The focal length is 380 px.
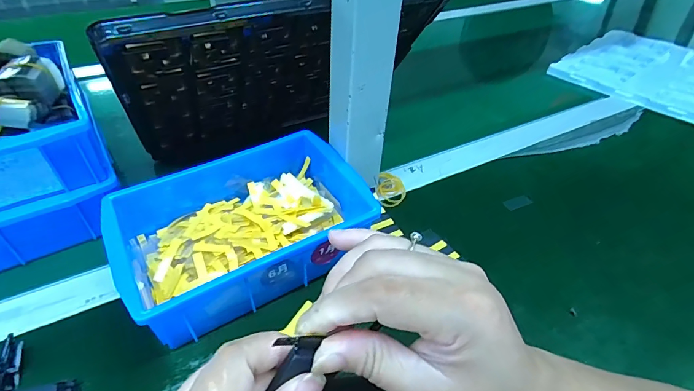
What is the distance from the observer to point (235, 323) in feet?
1.021

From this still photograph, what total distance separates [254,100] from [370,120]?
150 millimetres

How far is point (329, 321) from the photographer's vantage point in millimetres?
157

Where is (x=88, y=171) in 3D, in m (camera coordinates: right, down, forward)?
(-0.218, -0.020, 0.324)

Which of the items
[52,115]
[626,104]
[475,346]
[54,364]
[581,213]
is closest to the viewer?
[475,346]

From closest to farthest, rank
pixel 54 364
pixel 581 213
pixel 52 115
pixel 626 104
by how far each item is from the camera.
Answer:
1. pixel 54 364
2. pixel 52 115
3. pixel 581 213
4. pixel 626 104

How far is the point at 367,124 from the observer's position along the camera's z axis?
0.345 m

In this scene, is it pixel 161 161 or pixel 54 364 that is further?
pixel 161 161

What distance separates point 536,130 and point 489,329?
1.536 ft

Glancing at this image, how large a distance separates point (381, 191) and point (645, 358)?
0.884 ft

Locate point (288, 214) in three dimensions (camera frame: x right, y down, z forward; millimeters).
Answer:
(-55, 17, 358)

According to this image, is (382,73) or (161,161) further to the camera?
(161,161)

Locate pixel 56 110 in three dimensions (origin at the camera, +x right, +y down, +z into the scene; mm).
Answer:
(-256, -74, 338)

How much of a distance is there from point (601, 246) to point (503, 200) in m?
0.106

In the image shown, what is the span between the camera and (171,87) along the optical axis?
339mm

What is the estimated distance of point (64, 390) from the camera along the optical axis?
0.254 meters

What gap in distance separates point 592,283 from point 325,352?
307mm

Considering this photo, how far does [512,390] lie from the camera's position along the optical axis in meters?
0.155

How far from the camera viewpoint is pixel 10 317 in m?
0.306

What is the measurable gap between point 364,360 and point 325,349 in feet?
0.057

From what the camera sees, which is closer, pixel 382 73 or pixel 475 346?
pixel 475 346

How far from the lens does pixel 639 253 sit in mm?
391

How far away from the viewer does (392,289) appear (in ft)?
0.500
